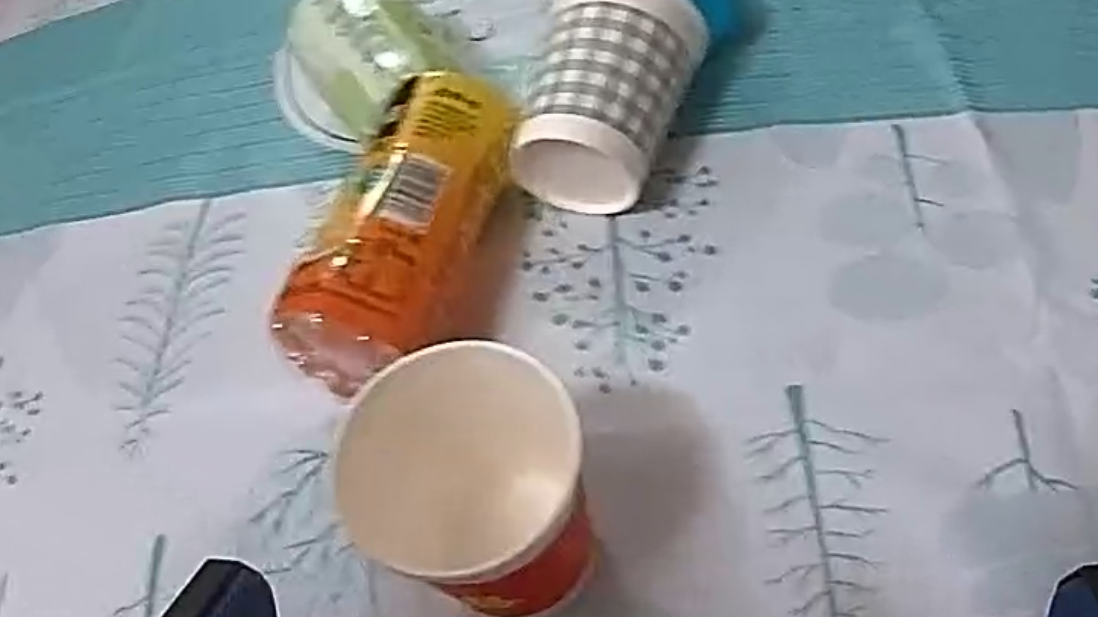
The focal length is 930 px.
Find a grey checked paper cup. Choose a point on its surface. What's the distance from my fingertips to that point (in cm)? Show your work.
Where the fingertips would meet: at (667, 571), depth ≈ 12.9 cm
Grey checked paper cup: at (608, 88), depth ≈ 37.2 cm
Ahead = object depth − fingertip depth = 37.2 − 12.9 = 24.3 cm
Right of the fingertips ≈ -2.2 cm
Down from the fingertips ≈ -12.9 cm
Total distance = √(ahead² + right² + down²) = √(24.3² + (-2.2)² + (-12.9)²) = 27.6 cm
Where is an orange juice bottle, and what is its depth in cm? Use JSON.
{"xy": [396, 225], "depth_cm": 33.8}
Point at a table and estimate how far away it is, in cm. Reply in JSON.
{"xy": [1079, 338], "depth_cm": 34.0}
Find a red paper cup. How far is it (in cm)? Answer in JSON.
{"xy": [472, 482], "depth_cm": 29.7}
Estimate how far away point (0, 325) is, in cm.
42.5
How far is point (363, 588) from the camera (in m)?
0.319
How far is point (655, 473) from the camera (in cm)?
33.3
